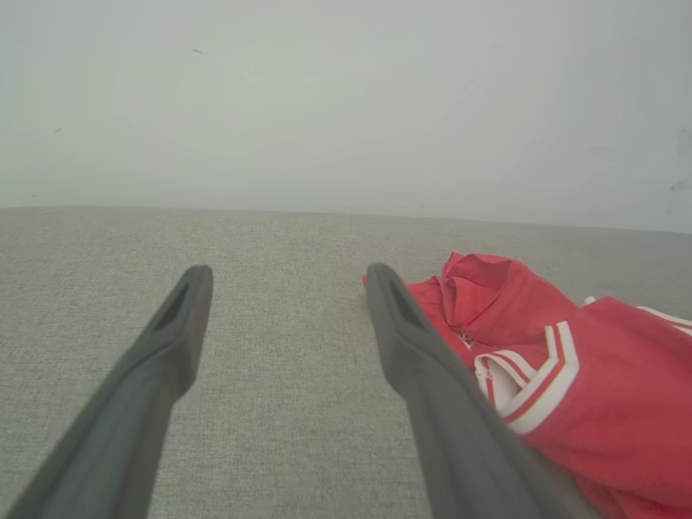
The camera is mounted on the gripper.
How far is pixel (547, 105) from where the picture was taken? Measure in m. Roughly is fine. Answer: 0.63 meters
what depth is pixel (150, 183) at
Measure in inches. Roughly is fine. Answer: 23 inches
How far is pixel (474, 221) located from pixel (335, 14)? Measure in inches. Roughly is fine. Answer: 13 inches
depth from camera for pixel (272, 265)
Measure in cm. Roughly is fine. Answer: 35 centimeters
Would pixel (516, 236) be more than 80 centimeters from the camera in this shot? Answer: nope
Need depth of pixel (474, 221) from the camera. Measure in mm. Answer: 509 millimeters
